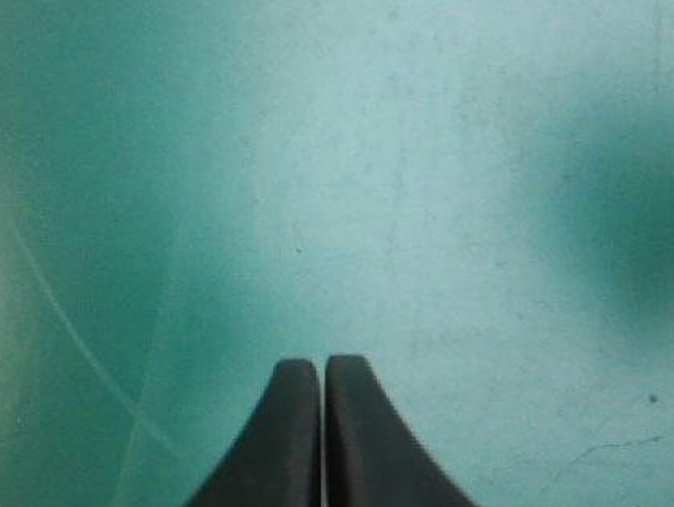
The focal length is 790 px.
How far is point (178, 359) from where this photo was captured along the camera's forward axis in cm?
23.5

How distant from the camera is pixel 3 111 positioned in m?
0.222

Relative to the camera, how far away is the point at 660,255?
0.264 meters

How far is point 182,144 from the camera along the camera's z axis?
0.762 ft

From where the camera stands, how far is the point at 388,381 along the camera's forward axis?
24.8cm

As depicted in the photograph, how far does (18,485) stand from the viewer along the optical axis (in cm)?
22.8

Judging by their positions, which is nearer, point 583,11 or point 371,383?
point 371,383

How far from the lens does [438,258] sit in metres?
0.249

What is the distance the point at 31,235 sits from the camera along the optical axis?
0.225m

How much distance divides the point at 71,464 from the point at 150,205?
0.078 meters

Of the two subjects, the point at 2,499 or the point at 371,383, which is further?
the point at 2,499

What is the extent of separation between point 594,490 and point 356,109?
144 millimetres

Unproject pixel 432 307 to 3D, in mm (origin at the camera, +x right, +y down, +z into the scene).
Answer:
(30, 17, 250)

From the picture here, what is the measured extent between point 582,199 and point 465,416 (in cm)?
7.9

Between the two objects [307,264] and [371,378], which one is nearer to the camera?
[371,378]

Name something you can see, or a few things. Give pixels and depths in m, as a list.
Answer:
- teal-green cover [337,104]: 0.241 m

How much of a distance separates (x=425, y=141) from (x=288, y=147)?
44mm

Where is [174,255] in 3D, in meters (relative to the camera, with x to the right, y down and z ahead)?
(-0.048, 0.000, 0.233)
